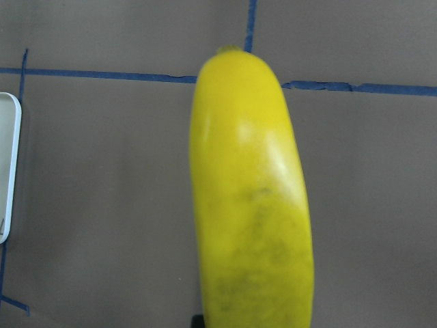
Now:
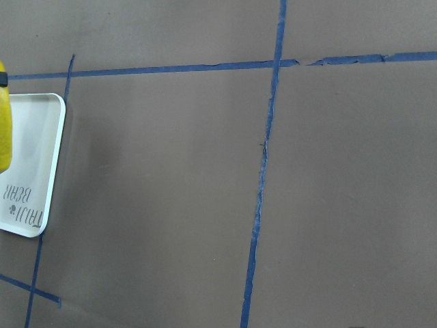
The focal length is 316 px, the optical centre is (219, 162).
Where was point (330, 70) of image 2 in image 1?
[298, 94]
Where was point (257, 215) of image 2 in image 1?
hidden
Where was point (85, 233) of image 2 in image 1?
[49, 243]
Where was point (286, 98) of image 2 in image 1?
hidden
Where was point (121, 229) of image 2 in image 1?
[86, 242]
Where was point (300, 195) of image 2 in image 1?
hidden
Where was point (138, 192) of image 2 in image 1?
[102, 206]
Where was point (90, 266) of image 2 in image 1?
[56, 276]
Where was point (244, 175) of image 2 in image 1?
hidden
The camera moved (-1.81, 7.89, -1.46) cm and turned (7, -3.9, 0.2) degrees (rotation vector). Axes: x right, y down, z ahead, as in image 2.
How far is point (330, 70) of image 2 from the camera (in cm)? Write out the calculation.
Same point in image 1: (298, 94)
Lens distortion: small
Without the rotation = (298, 94) rotated by (-7, 3.9, -0.2) degrees = (319, 132)
Disparity in y = 132 − 70 = 62 px
Pixels from centre = 132 − 162 = -30 px
Depth = (focal length × move down − pixels from centre × move ahead) ÷ disparity = (316 × 7.89 − (-30) × (-1.46)) ÷ 62 = (2493.24 − 43.8) ÷ 62 = 2449.44 ÷ 62 = 39.5 cm
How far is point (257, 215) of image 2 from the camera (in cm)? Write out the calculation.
Same point in image 1: hidden, so can't triangulate
Estimated depth ≈ 40.9 cm
